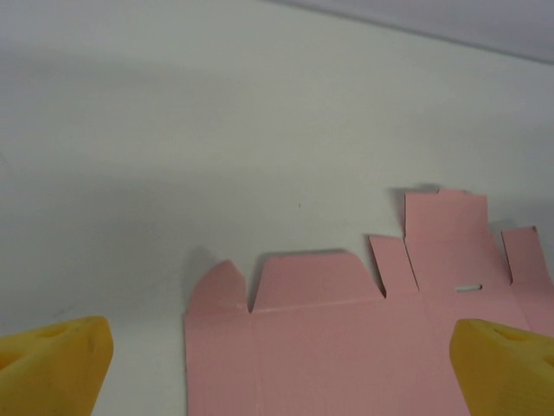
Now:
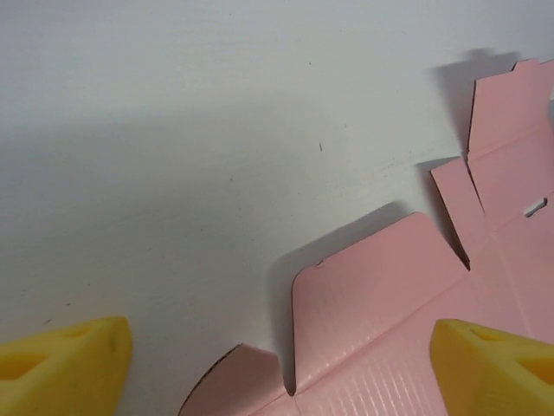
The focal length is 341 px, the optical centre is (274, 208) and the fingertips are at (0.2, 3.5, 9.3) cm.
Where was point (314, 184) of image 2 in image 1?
[291, 223]
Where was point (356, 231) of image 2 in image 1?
[310, 252]
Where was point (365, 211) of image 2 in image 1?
[321, 246]
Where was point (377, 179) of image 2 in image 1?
[332, 233]
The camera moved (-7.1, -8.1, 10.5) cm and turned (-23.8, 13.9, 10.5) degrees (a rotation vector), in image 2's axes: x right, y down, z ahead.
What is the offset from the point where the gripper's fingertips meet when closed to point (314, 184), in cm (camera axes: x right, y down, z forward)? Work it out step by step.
Same point in image 1: (291, 223)
Lens distortion: small
Corrected for the turn = (291, 223) rotated by (23.8, -13.9, -10.5) degrees = (193, 79)
Shift in x = 193 − 314 = -121 px
Pixels from centre = 193 − 274 = -81 px
Depth = (focal length × move right − pixels from centre × move ahead) ÷ shift = (341 × (-7.1) − (-81) × 10.5) ÷ (-121) = (-2421.1 − (-850.5)) ÷ (-121) = -1570.6 ÷ (-121) = 13.0 cm
Right of the camera = (x − centre x) × depth ÷ focal length = (314 − 274) × 13.0 ÷ 341 = 1.5 cm
Down from the camera = (y − centre y) × depth ÷ focal length = (184 − 208) × 13.0 ÷ 341 = -0.9 cm
From the fingertips = (right, down, depth) − fingertips = (1.5, -0.9, 13.0) − (0.2, 3.5, 9.3) = (1.3, -4.4, 3.7) cm
Is that point where the fingertips would close? no
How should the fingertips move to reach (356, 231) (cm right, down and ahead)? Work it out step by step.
Same point in image 1: (310, 252)
Lens distortion: small
Corrected for the turn = (310, 252) rotated by (23.8, -13.9, -10.5) degrees = (220, 108)
Shift in x = 220 − 356 = -136 px
Pixels from centre = 220 − 274 = -54 px
Depth = (focal length × move right − pixels from centre × move ahead) ÷ shift = (341 × (-7.1) − (-54) × 10.5) ÷ (-136) = (-2421.1 − (-567)) ÷ (-136) = -1854.1 ÷ (-136) = 13.6 cm
Right of the camera = (x − centre x) × depth ÷ focal length = (356 − 274) × 13.6 ÷ 341 = 3.3 cm
Down from the camera = (y − centre y) × depth ÷ focal length = (231 − 208) × 13.6 ÷ 341 = 0.9 cm
From the fingertips = (right, down, depth) − fingertips = (3.3, 0.9, 13.6) − (0.2, 3.5, 9.3) = (3.1, -2.6, 4.3) cm
Is that point where the fingertips would close? no
